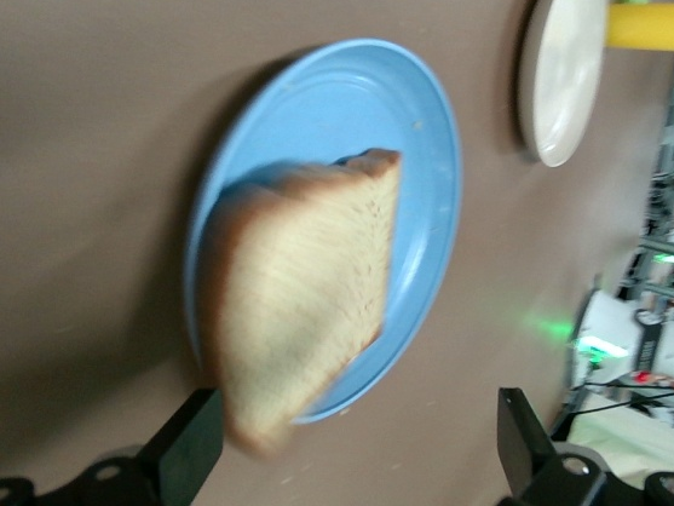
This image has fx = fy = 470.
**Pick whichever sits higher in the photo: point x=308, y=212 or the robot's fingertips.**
Point x=308, y=212

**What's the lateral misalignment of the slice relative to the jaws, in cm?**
2.7 cm left

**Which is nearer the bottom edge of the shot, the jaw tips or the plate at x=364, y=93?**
The jaw tips

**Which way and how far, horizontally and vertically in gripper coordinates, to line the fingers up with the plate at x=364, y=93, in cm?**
0.4 cm left; 12.1 cm up

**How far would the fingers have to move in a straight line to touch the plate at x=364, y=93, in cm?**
15.4 cm

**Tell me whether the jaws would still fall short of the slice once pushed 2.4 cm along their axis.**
Yes

